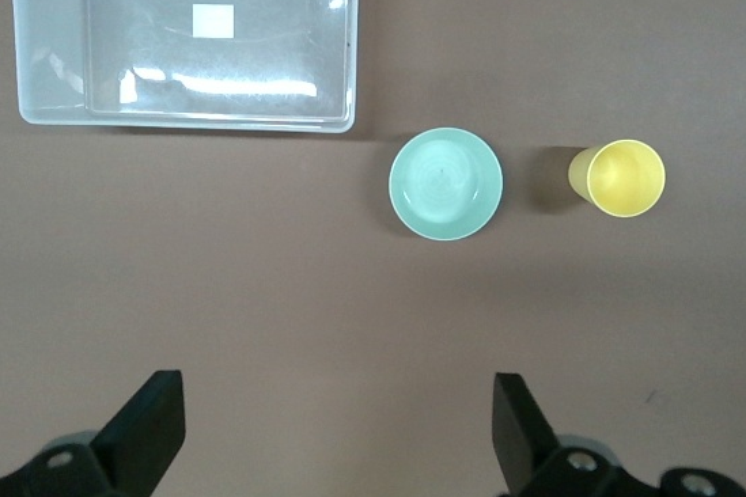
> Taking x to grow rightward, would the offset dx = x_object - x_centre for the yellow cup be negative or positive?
positive
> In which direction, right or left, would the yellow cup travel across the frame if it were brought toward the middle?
left
